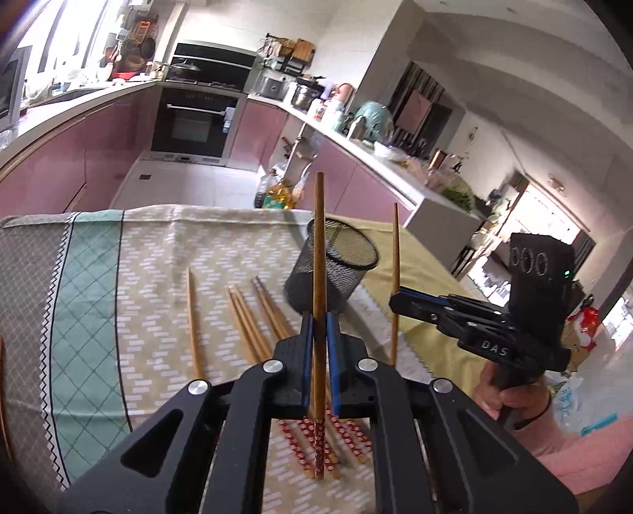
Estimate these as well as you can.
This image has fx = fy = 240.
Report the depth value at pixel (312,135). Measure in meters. 1.59m
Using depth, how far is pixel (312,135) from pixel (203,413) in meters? 1.78m
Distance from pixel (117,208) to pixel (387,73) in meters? 2.23m
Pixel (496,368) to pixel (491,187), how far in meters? 7.06m
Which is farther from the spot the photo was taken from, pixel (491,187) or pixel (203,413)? Pixel (491,187)
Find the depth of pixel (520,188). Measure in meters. 5.10m
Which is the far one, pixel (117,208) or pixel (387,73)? Pixel (387,73)
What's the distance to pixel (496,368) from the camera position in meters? 0.16m
